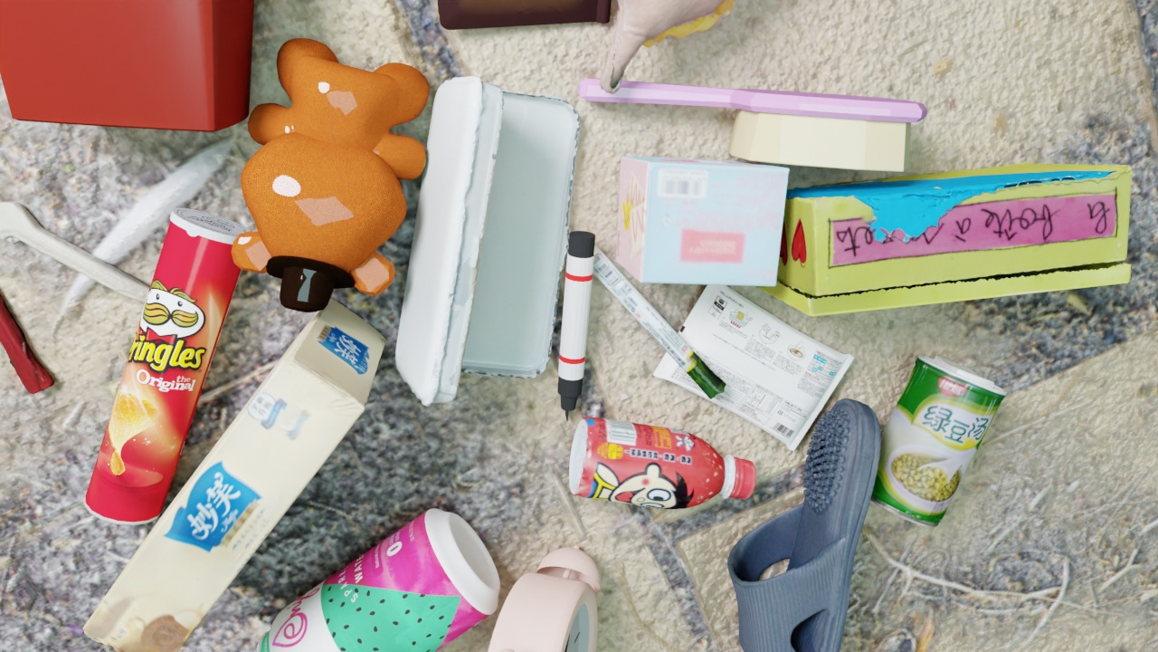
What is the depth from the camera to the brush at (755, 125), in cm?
56.5
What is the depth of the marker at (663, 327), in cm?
60.5
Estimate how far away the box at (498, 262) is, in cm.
54.6
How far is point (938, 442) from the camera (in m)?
0.61
